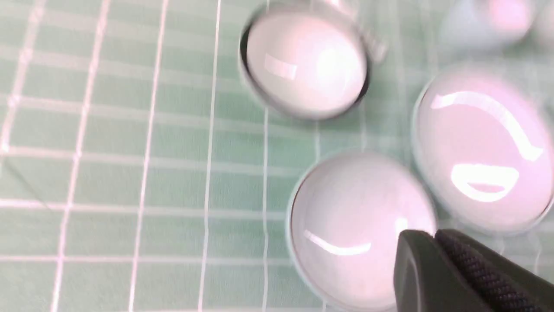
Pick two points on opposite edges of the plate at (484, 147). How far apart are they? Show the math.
Actual size ≈ 17.6 cm
Edges: (438, 74), (533, 226)
Apparent size = sqrt((533 - 438)^2 + (226 - 74)^2) = 179 px
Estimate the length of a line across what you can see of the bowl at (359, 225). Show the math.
Actual size ≈ 13.8 cm
Edges: (318, 297), (391, 159)
Apparent size = sqrt((391 - 318)^2 + (297 - 159)^2) = 156 px
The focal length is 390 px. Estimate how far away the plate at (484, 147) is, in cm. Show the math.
Distance = focal length * actual size / apparent size = 390 * 17.6 / 179 = 38.3 cm
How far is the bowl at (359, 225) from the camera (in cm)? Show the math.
Distance = focal length * actual size / apparent size = 390 * 13.8 / 156 = 34.5 cm
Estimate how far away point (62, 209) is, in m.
0.261
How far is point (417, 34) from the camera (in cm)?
39.5
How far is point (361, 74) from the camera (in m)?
0.309
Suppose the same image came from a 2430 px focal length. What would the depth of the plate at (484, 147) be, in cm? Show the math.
Distance = focal length * actual size / apparent size = 2430 * 17.6 / 179 = 238.9 cm
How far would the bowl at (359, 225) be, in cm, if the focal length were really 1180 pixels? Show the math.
Distance = focal length * actual size / apparent size = 1180 * 13.8 / 156 = 104.4 cm
